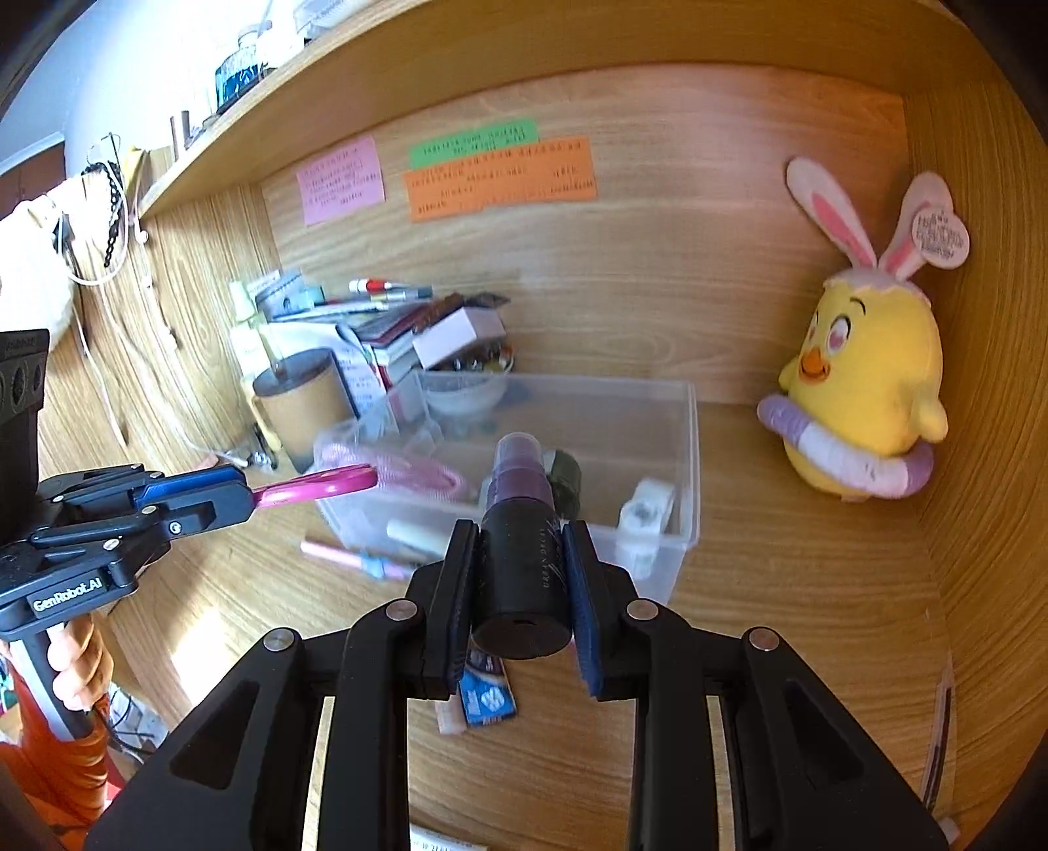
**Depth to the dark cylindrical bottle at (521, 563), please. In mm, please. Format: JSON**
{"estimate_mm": 97}

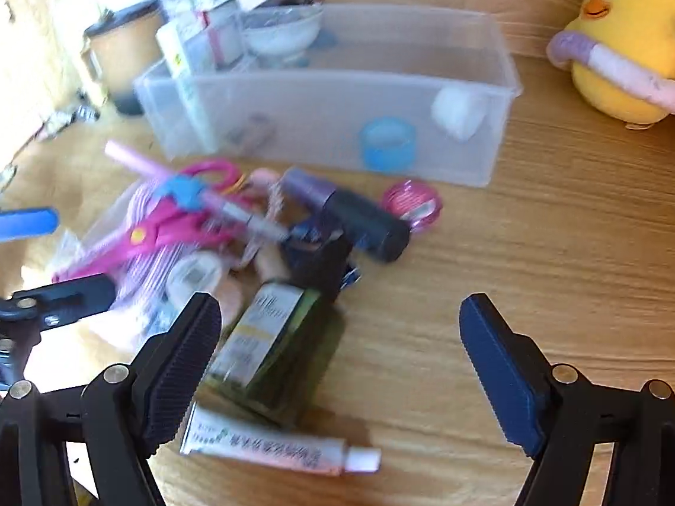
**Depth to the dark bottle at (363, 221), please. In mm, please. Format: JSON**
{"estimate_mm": 183}

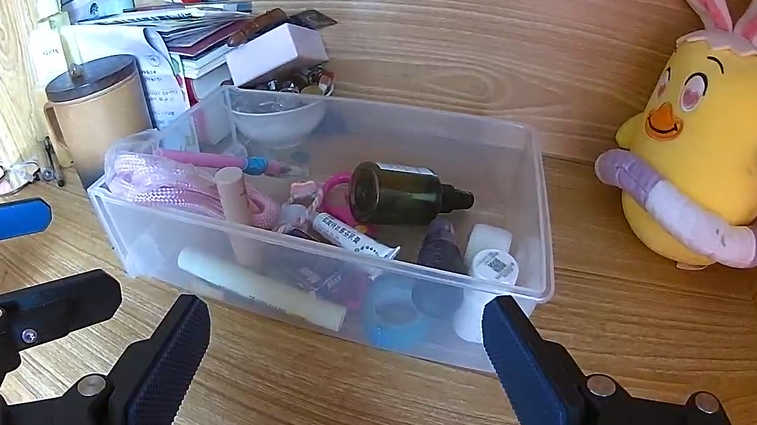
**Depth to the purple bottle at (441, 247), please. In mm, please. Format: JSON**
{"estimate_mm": 221}

